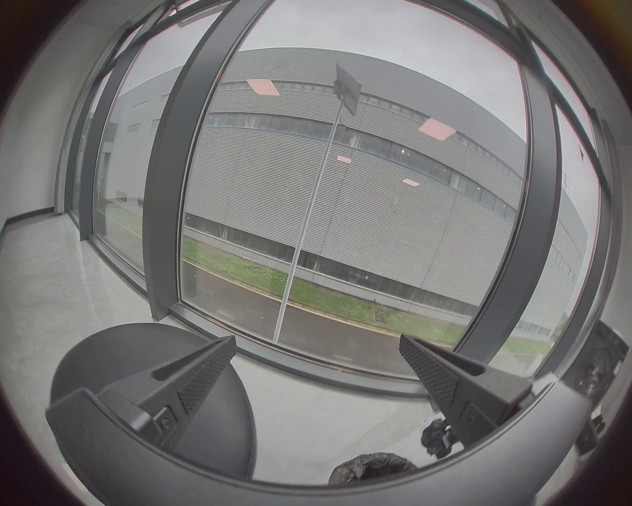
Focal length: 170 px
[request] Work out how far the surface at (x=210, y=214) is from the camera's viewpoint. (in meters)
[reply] About 0.620 m
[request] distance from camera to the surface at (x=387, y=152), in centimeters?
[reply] About 48.4 cm
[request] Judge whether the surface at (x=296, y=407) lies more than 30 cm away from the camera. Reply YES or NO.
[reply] YES
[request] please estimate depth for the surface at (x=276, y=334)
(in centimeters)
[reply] About 70.5 cm
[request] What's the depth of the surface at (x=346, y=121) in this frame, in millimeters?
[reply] About 478 mm
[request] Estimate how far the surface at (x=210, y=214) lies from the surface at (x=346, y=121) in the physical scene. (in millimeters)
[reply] About 621 mm
